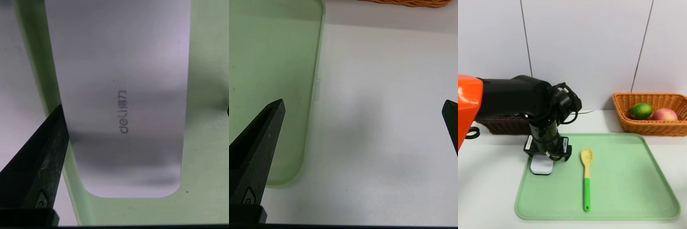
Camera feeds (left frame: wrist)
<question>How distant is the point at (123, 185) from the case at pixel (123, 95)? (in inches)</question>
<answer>2.4 inches.</answer>
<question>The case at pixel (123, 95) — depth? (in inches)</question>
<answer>3.8 inches.</answer>
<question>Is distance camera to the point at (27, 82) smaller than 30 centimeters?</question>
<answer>Yes.</answer>
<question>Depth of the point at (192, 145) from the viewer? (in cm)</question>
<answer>14.0 centimeters.</answer>
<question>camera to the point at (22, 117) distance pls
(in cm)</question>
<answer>15.3 centimeters.</answer>
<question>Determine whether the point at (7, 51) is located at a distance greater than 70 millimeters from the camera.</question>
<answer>Yes.</answer>
